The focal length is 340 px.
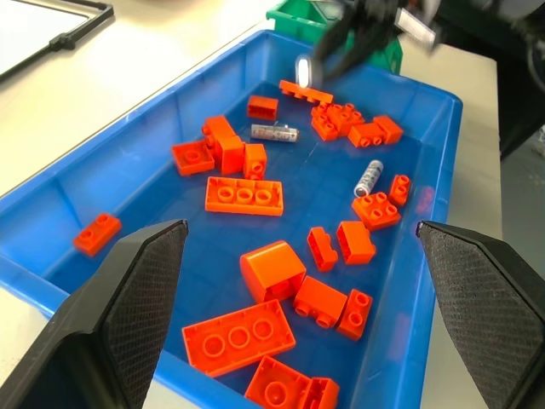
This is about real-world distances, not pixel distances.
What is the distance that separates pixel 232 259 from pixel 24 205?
0.127 meters

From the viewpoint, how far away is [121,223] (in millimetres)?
236

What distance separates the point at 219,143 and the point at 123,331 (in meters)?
0.221

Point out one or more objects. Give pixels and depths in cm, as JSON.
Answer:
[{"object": "orange bricks", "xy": [243, 195], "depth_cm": 26.9}]

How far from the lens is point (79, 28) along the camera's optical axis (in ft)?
1.355

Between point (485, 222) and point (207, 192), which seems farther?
point (485, 222)

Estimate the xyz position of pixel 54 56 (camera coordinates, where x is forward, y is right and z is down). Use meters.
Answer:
(0.382, -0.251, -0.175)

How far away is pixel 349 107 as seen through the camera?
35.0 centimetres

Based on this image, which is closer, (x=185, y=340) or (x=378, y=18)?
(x=185, y=340)

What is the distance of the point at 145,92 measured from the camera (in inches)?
13.93

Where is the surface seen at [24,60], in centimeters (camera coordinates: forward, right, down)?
(35.5, -26.6, -15.9)

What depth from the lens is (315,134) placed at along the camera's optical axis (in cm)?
34.1

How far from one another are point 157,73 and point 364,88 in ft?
0.767

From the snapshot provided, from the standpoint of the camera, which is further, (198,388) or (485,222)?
(485,222)

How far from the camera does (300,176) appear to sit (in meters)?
0.300

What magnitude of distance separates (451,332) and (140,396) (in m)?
0.075

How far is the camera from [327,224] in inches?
10.54

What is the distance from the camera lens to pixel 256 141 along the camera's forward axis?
32.1cm
